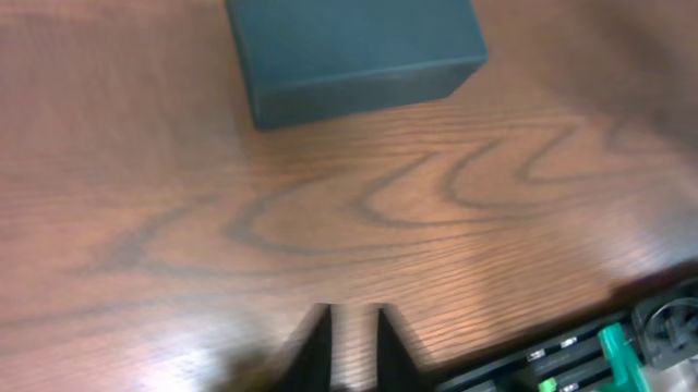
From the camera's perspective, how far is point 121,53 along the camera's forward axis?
30.9 centimetres

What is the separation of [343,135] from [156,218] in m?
0.181

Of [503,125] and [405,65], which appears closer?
[405,65]

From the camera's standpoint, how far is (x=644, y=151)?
441mm

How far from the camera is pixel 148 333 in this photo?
27.9 cm

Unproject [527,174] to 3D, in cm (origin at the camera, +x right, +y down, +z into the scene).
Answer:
(19.5, -2.4, 39.3)

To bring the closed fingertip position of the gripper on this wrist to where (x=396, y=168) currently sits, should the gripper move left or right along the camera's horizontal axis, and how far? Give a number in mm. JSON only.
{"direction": "right", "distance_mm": 45}

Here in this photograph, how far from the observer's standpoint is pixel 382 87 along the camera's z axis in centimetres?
29.9

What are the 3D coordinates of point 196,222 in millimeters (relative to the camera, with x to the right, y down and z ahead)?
(-133, 22, 302)

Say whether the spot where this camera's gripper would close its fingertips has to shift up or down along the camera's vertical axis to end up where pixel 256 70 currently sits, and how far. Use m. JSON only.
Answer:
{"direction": "up", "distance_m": 0.123}

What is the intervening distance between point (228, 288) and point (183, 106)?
16.6 cm

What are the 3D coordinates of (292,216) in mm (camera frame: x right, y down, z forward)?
(-54, 18, 322)

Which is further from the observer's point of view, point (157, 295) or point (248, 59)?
point (157, 295)

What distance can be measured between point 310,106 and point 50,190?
0.218 meters

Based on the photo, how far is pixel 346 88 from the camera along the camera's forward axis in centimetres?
28.0

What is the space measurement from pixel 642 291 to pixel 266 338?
0.422 metres

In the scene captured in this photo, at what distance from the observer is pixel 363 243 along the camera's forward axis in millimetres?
334

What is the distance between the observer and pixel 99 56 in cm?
30.5

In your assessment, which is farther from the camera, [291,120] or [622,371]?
[622,371]

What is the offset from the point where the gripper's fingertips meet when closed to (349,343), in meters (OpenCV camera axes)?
(-0.001, 0.098, 0.220)

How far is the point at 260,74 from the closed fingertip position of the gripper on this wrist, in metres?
0.207

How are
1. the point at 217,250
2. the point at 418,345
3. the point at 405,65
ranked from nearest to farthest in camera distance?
the point at 405,65, the point at 217,250, the point at 418,345

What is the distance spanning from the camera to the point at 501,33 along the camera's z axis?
1.371 ft

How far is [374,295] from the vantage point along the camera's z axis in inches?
12.91

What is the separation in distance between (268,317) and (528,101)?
0.366 m

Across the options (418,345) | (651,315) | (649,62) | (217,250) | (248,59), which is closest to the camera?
(248,59)

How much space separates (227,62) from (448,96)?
0.229 metres
